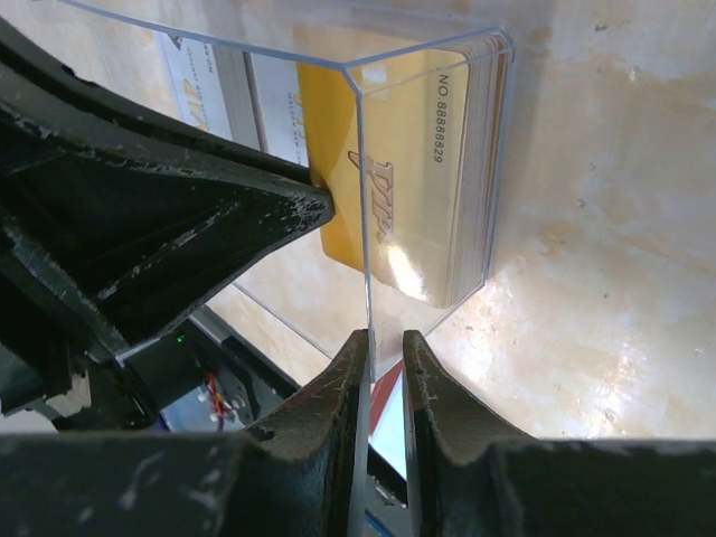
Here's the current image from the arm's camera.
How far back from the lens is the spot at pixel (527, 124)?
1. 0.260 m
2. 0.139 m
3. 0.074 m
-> 2. 0.139 m
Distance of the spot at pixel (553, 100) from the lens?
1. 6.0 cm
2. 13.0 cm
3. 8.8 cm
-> 2. 13.0 cm
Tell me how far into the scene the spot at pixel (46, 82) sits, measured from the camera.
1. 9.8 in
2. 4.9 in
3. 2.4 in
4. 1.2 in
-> 2. 4.9 in
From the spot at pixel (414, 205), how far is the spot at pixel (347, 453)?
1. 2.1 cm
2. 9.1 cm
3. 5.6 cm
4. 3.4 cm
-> 2. 9.1 cm
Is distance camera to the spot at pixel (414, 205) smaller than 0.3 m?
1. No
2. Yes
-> 2. Yes
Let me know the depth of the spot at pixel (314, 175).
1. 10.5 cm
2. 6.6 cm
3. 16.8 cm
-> 3. 16.8 cm
